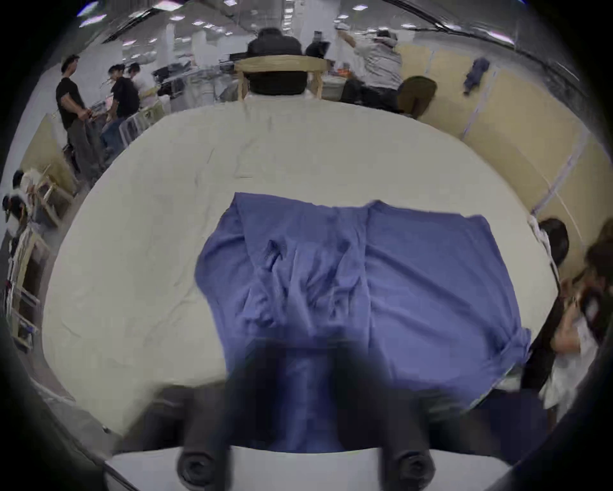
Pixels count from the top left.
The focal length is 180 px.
Depth comparison between the spot at pixel column 171, row 381 and the spot at pixel column 191, row 226: which is farther? spot at pixel column 191, row 226
How far off is the spot at pixel column 405, row 165 from whoever took this picture (meters)? Digits only. 0.396
Report the depth value at the spot at pixel column 443, row 140. In meters, please. Digits only. 0.656
Do you think the spot at pixel column 175, row 163 or the spot at pixel column 417, row 325 is closer to the camera? spot at pixel column 417, row 325
